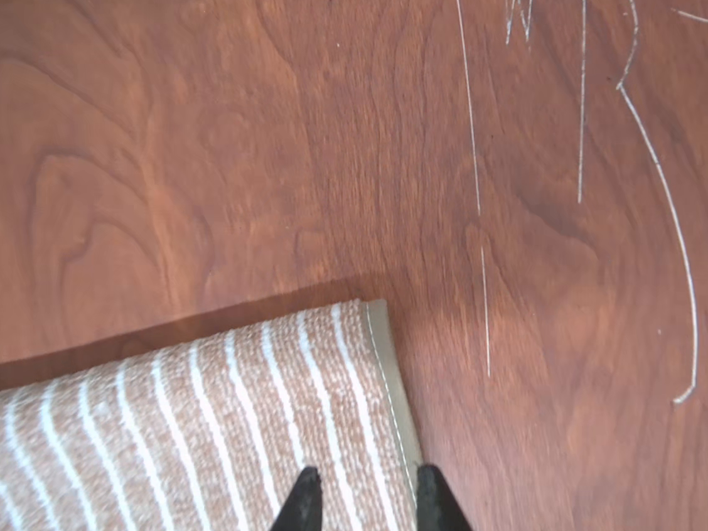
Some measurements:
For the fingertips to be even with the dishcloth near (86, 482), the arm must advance 0.043m.
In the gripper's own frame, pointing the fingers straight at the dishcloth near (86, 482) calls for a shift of 0.111m left and 0.055m down.
